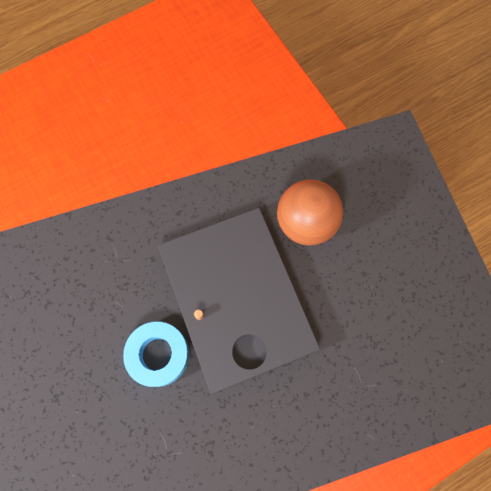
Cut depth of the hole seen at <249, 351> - 0.015 m
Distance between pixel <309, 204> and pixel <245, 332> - 0.139 m
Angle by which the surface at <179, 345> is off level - 0°
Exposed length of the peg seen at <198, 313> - 0.013 m
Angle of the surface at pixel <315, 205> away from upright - 82°
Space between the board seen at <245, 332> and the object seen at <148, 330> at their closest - 0.006 m
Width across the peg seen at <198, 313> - 0.008 m
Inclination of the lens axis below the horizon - 74°
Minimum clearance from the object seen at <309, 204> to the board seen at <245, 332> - 0.012 m
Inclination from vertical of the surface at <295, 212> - 53°
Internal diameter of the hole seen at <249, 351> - 0.033 m
